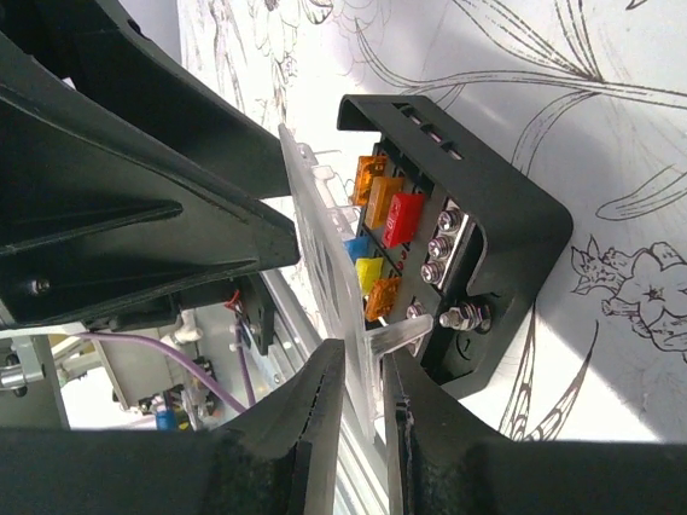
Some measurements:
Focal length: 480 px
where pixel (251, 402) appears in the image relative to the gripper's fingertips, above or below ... below
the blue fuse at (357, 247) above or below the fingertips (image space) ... above
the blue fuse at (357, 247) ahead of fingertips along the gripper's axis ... 5 centimetres
